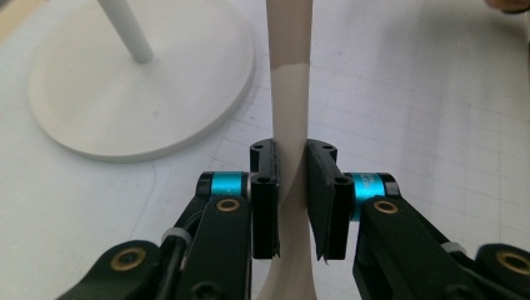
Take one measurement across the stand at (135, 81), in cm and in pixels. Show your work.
Actual span ~ 20.1 cm
Endpoints: (29, 81), (250, 81)
Apparent span = 250 - 29 = 221 px
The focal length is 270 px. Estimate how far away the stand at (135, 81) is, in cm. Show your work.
Distance from the camera = focal length * actual span / apparent span = 270 * 20.1 / 221 = 24.6 cm
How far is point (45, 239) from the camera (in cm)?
19.8
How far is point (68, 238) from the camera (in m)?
0.20
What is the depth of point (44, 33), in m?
0.29
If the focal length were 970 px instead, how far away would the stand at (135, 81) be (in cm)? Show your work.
Distance from the camera = focal length * actual span / apparent span = 970 * 20.1 / 221 = 88.2 cm
